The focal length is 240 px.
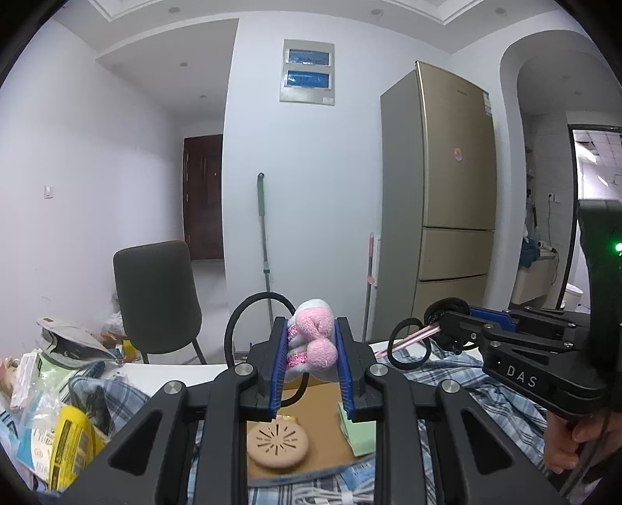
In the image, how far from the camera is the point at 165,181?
2873 millimetres

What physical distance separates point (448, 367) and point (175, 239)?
12.818 feet

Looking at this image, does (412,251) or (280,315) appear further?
(280,315)

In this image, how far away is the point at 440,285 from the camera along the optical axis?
1.054m

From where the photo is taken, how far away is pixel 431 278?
1.037m

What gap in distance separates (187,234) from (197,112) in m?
2.093

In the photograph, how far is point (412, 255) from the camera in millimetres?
1098

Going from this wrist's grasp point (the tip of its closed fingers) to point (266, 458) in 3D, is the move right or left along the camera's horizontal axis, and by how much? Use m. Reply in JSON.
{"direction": "left", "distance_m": 0.053}

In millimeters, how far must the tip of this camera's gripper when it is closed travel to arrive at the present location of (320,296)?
1398

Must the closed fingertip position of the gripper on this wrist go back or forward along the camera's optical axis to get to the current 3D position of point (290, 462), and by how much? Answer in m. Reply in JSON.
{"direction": "forward", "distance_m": 0.082}

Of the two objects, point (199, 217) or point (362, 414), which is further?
point (199, 217)

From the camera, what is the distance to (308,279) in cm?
147.1

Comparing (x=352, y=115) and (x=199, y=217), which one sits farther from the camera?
(x=199, y=217)

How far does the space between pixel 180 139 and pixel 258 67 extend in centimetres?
292.9

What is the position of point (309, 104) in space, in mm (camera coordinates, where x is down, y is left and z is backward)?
(-936, 6, -1199)

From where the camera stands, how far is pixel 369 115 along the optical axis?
1261 mm

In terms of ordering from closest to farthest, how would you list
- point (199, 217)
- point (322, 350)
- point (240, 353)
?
point (322, 350) → point (240, 353) → point (199, 217)

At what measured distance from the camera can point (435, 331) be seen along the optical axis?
0.172 meters

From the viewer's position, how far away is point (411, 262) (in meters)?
1.109

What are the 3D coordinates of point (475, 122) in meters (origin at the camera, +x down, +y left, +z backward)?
(-0.717, -0.849, -0.852)

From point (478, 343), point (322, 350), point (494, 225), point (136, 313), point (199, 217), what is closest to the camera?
point (322, 350)

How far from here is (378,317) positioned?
5.048ft

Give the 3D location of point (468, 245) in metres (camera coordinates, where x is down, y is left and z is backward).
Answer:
(-0.085, -0.803, -1.022)

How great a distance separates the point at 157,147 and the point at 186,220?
150.9 centimetres

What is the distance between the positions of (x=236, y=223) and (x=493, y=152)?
1.519 meters

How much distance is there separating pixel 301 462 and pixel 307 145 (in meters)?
1.399

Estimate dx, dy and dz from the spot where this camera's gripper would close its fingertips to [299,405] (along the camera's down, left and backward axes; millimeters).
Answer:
(203, 19, -216)
